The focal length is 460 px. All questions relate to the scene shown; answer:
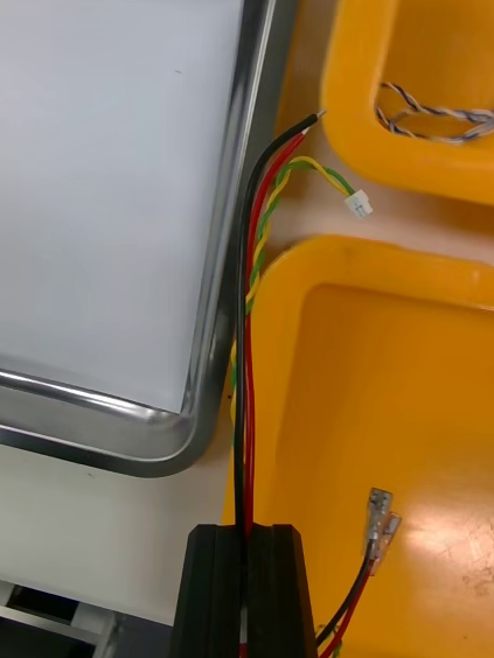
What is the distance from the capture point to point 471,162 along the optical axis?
0.134 meters

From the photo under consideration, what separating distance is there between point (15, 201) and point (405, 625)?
31.8 cm

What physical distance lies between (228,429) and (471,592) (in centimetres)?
16.5

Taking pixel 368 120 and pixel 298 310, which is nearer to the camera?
pixel 368 120

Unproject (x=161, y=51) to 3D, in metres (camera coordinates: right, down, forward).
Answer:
(-0.037, -0.119, 0.193)

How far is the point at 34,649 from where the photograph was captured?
0.517m

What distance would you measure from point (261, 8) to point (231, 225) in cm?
8.6

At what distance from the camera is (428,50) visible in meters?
0.182

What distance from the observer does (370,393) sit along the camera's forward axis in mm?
231

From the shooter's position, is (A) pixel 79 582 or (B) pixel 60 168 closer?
(B) pixel 60 168

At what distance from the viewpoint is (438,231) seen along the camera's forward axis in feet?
0.670

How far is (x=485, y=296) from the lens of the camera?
14.6 centimetres

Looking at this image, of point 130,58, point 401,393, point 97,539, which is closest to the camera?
point 130,58

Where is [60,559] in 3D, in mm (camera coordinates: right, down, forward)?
(-118, 146, 294)

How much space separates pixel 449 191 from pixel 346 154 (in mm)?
33

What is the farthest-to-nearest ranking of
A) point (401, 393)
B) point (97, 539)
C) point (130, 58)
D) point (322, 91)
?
point (97, 539) > point (401, 393) > point (130, 58) > point (322, 91)

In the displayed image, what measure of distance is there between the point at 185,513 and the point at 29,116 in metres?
0.225

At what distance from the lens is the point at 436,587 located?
262 mm

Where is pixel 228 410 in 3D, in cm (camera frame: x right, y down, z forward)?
(-1.0, 4.2, 24.3)

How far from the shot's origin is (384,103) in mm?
188

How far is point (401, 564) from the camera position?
0.260m

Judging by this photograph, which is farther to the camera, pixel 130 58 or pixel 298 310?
pixel 130 58

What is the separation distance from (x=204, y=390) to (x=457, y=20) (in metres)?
0.186
